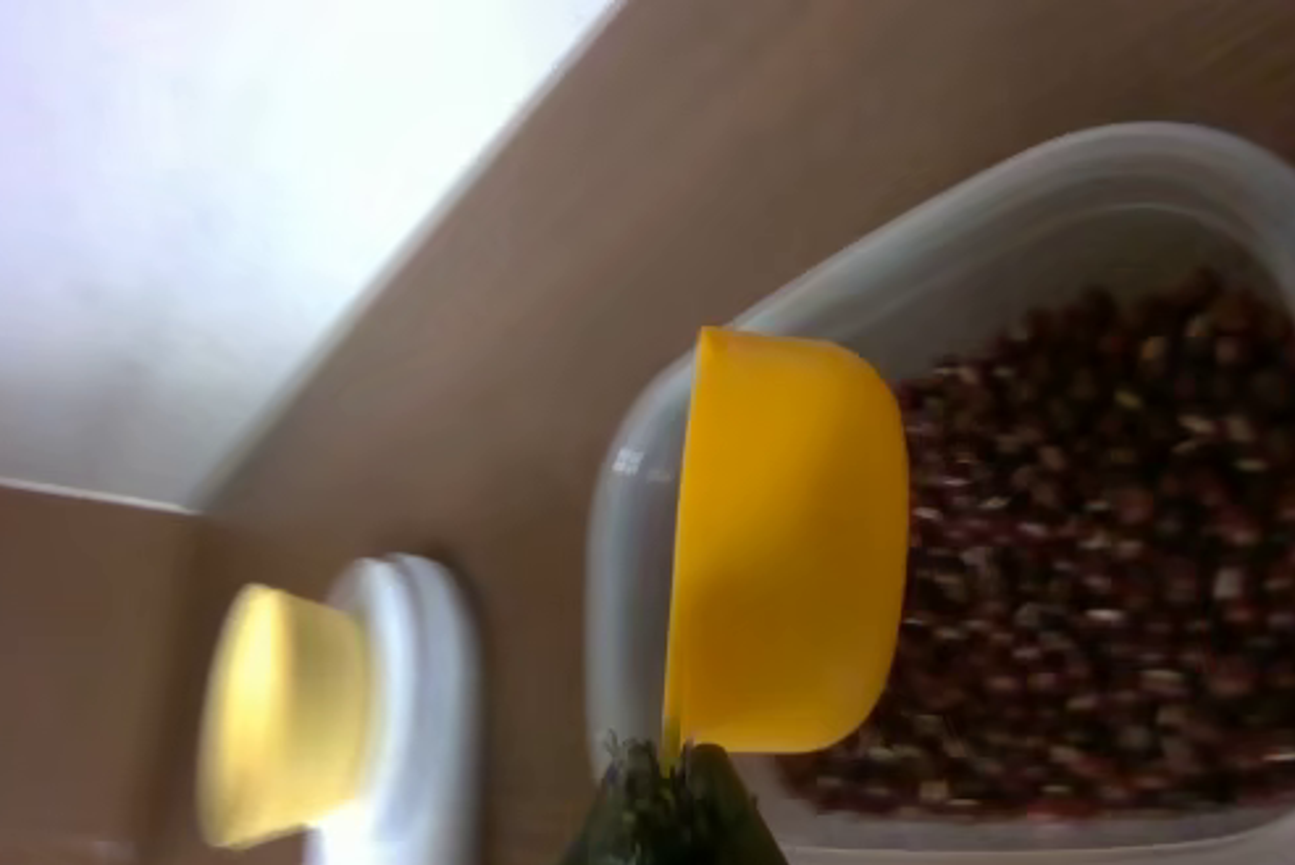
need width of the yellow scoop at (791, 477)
approximately 30 mm

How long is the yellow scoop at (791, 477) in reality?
approximately 55 mm

